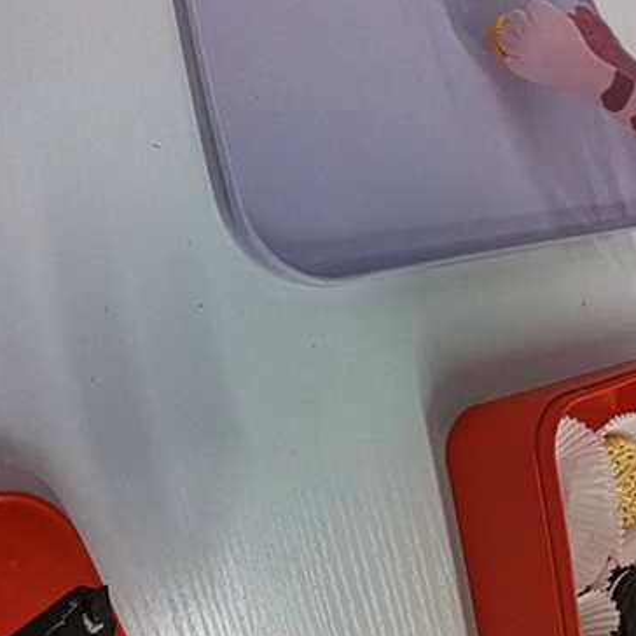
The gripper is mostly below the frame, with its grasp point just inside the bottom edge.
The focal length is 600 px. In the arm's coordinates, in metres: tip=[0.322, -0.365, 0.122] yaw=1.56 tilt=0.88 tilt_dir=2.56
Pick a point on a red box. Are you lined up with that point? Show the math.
Red box: pixel (511, 509)
Spot straight below the gripper: (185, 552)
Gap right in the image ≈ 0.113 m
Gap up in the image ≈ 0.015 m
Image right, in the arm's axes = (cos(yaw), sin(yaw)) = (cos(1.56), sin(1.56)) = (0.011, 1.000)
Image up, in the arm's axes = (-sin(yaw), cos(yaw)) = (-1.000, 0.011)
Move = gap right × image right + gap up × image up = 0.113 × (0.011, 1.000) + 0.015 × (-1.000, 0.011) = (-0.014, 0.113) m
New position = tip + move = (0.322, -0.365) + (-0.014, 0.113) = (0.308, -0.252) m
Length of the move = √((-0.014)² + 0.113²) = 0.114 m
Lined up (within 0.02 m)? 0.114 ≥ 0.02, so no
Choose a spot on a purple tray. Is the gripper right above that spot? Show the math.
Purple tray: pixel (374, 142)
Spot straight below the gripper: (185, 552)
Gap right in the image ≈ 0.069 m
Gap up in the image ≈ 0.171 m
Image right, in the arm's axes = (cos(yaw), sin(yaw)) = (cos(1.56), sin(1.56)) = (0.011, 1.000)
Image up, in the arm's axes = (-sin(yaw), cos(yaw)) = (-1.000, 0.011)
Move = gap right × image right + gap up × image up = 0.069 × (0.011, 1.000) + 0.171 × (-1.000, 0.011) = (-0.170, 0.071) m
New position = tip + move = (0.322, -0.365) + (-0.170, 0.071) = (0.152, -0.294) m
Length of the move = √((-0.170)² + 0.071²) = 0.184 m
Lined up (within 0.02 m)? 0.184 ≥ 0.02, so no
